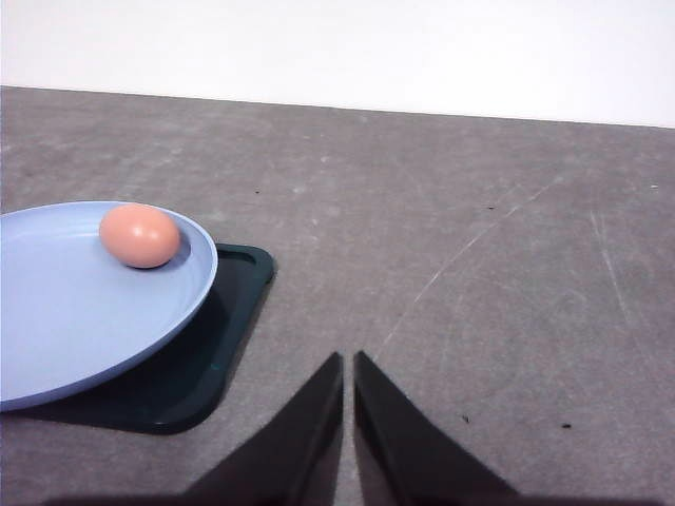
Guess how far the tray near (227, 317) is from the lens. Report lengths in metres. around 0.306 m
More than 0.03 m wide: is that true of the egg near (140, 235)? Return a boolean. true
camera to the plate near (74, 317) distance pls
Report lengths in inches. around 11.7 in
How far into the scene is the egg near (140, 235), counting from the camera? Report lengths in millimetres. around 318 mm
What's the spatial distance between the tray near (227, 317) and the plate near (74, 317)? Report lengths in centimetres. around 9.3 cm
